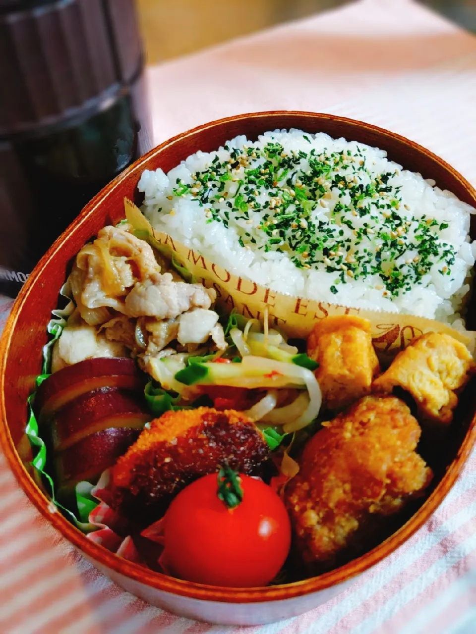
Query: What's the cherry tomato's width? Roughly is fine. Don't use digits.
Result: three centimetres
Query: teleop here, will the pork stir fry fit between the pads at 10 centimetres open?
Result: yep
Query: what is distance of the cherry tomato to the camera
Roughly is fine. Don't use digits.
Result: twenty-two centimetres
